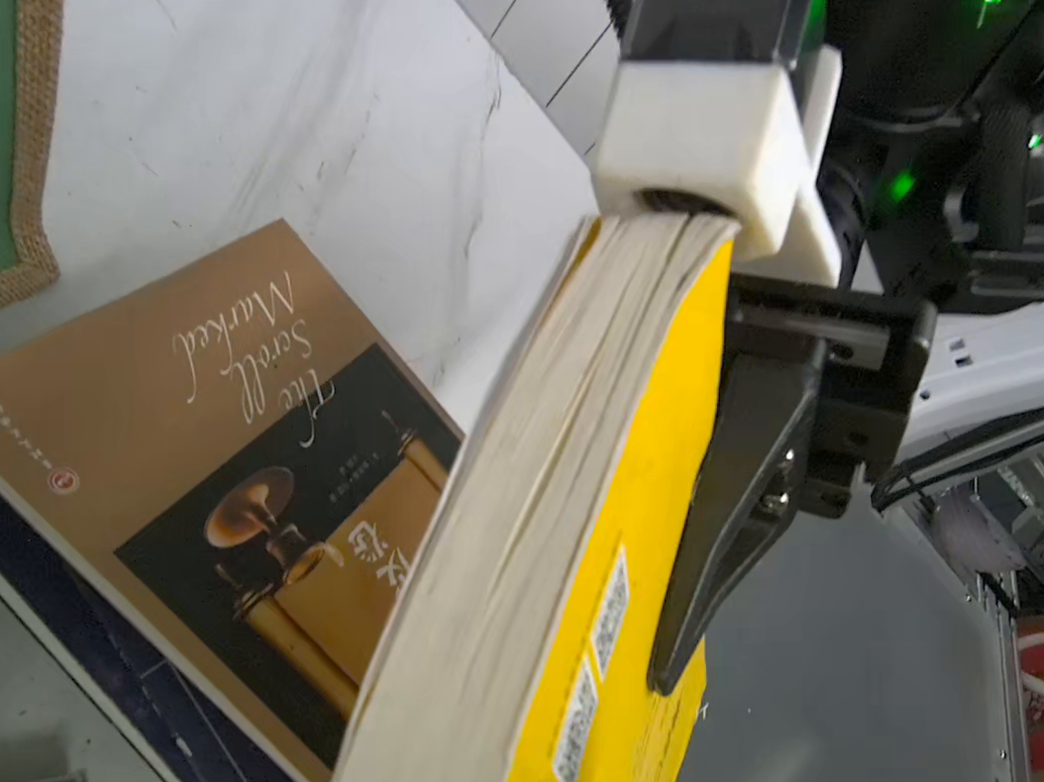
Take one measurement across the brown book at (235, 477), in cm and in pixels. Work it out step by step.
Actual span ≈ 14.6 cm
Endpoints: (113, 602), (379, 333)
Apparent span = √((379 - 113)² + (602 - 333)²) = 378 px
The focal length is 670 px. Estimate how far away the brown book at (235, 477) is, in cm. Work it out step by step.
Depth = focal length × actual span / apparent span = 670 × 14.6 / 378 = 25.9 cm
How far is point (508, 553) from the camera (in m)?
0.081
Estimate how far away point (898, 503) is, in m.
0.733
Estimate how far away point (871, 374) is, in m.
0.177
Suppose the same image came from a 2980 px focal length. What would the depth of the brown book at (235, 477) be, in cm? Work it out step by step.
Depth = focal length × actual span / apparent span = 2980 × 14.6 / 378 = 115.1 cm
